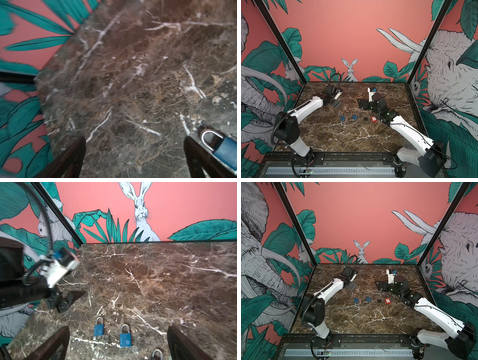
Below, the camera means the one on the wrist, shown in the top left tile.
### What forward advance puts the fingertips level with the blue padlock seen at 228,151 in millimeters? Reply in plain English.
About 38mm.

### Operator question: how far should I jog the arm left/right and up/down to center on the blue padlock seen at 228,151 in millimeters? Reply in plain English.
Translate 156mm to the right and 79mm down.

